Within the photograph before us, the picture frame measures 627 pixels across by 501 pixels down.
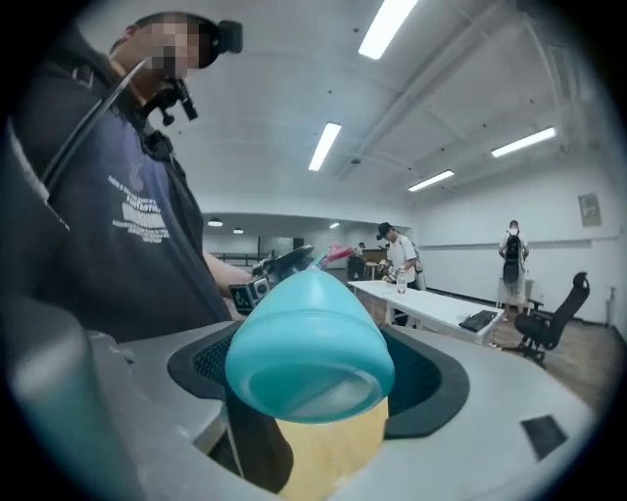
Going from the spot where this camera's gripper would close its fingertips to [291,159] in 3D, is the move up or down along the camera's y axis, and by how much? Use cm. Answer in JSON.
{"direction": "up", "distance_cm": 258.6}

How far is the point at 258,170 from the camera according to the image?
390.7 centimetres

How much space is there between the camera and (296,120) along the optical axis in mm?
2524

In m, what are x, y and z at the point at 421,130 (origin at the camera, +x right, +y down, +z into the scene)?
(2.235, -2.449, 2.110)

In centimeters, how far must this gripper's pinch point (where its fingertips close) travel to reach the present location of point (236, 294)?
24.2

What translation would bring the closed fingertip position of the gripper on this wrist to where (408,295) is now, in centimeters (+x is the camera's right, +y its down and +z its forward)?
(106.7, 44.2, 133.2)

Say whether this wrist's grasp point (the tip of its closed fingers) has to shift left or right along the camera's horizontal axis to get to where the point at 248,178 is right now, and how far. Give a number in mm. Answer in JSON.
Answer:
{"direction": "left", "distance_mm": 1856}

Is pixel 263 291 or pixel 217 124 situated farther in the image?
pixel 217 124

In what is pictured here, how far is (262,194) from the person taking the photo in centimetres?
403.9

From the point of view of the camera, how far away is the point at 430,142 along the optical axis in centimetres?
232.1

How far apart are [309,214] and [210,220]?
13.119 feet

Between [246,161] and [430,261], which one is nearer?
[246,161]

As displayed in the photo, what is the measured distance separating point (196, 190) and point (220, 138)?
177.5 cm

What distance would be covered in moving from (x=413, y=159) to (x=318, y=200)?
2906 mm

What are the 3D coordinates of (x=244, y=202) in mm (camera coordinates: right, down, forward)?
(-1953, -1398, 3954)

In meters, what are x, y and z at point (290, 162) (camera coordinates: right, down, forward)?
(-0.617, -2.501, 3.851)

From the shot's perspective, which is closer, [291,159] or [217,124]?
[217,124]

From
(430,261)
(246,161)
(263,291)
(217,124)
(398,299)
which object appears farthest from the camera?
(430,261)

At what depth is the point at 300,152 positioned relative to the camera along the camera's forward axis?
3.473 m

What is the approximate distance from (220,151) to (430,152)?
5.233 metres

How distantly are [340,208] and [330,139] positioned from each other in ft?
8.716

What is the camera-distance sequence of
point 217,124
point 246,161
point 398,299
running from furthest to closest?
1. point 246,161
2. point 217,124
3. point 398,299

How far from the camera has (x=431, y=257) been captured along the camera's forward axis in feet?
14.133

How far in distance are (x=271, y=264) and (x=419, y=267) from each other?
7.797ft

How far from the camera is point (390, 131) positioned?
2233mm

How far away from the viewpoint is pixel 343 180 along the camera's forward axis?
4.469 m

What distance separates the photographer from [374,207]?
4.747m
